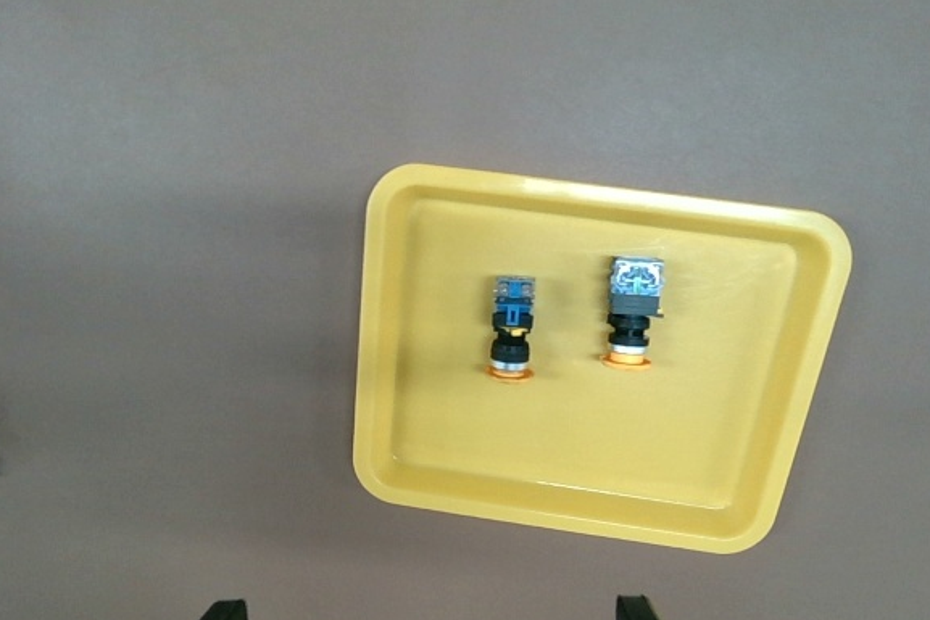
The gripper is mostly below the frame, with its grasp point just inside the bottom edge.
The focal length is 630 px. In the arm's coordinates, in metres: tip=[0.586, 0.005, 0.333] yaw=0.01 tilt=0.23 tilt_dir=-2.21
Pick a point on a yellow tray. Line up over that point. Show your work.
Yellow tray: pixel (423, 461)
Spot straight below the gripper: (512, 343)
Gap right in the image ≈ -0.076 m
Gap up in the image ≈ -0.110 m
Image right, in the arm's axes = (cos(yaw), sin(yaw)) = (cos(0.01), sin(0.01)) = (1.000, 0.010)
Image up, in the arm's axes = (-sin(yaw), cos(yaw)) = (-0.010, 1.000)
Move = gap right × image right + gap up × image up = -0.076 × (1.000, 0.010) + (-0.110) × (-0.010, 1.000) = (-0.075, -0.111) m
Target = tip + move = (0.586, 0.005) + (-0.075, -0.111) = (0.511, -0.106) m
Distance to move = √((-0.075)² + (-0.111)²) = 0.134 m
Lined up before moving (within 0.02 m)? 0.134 ≥ 0.02, so no
